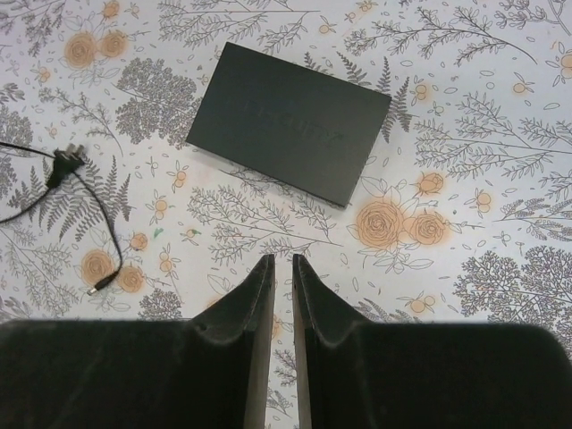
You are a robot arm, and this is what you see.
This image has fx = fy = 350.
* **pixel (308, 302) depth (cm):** 9.3
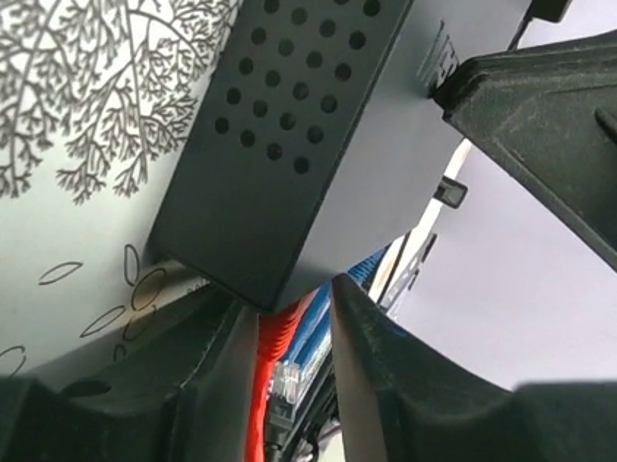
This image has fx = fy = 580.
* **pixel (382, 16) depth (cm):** 8.4
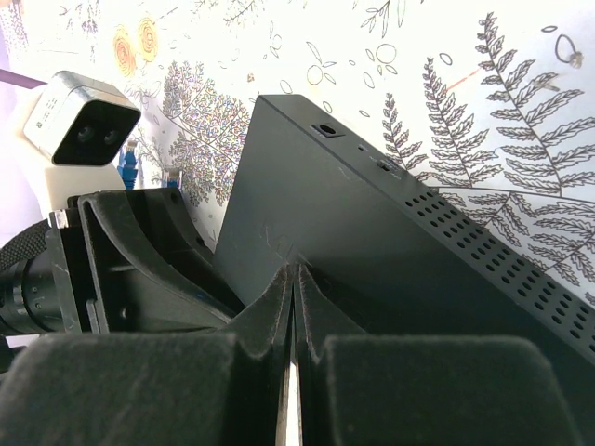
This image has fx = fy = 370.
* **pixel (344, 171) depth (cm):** 11.9
